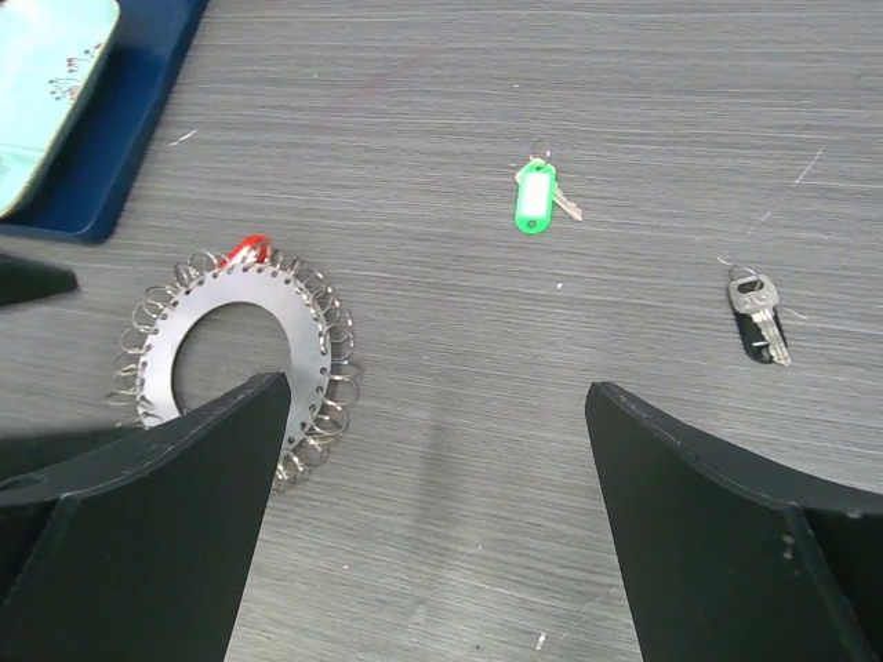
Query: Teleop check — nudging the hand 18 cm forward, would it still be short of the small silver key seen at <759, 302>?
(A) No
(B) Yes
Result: (A)
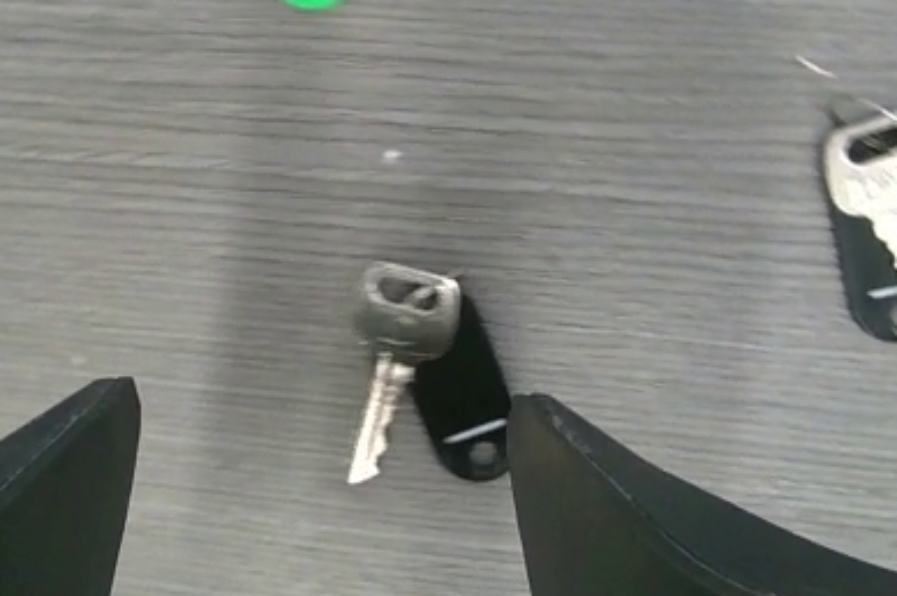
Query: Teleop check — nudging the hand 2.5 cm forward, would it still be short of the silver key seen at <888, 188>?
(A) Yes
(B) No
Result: (A)
